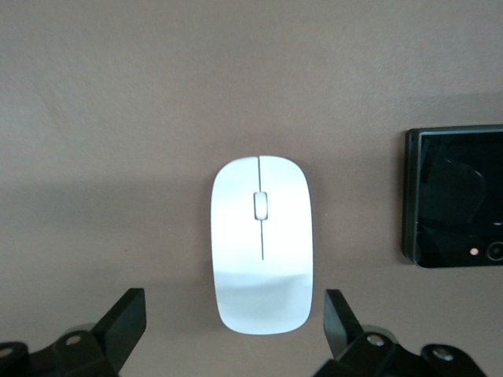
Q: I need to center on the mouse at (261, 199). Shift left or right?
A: right
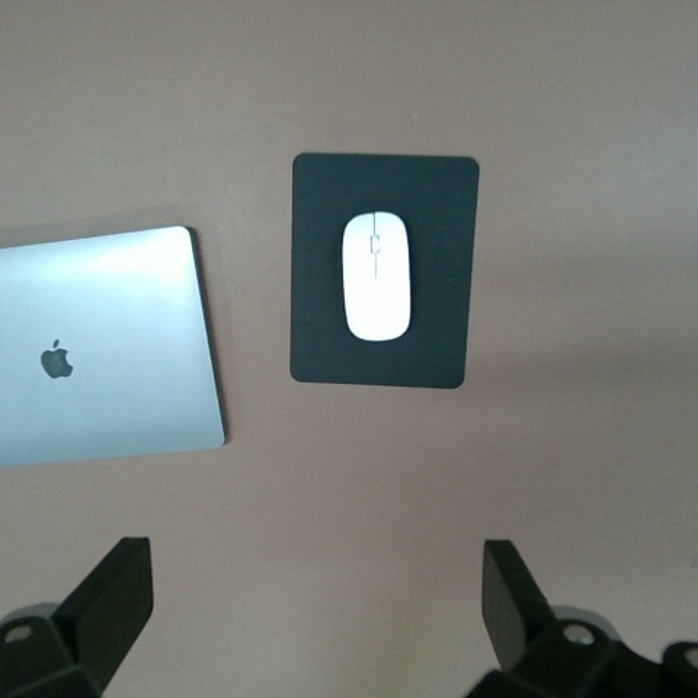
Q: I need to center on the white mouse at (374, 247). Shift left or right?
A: right
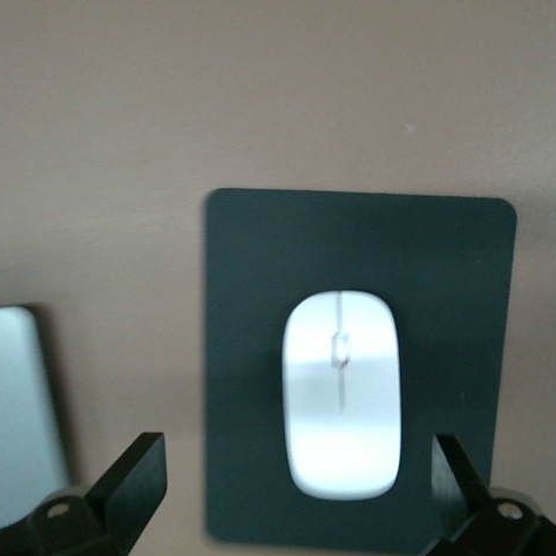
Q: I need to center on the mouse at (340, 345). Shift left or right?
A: right
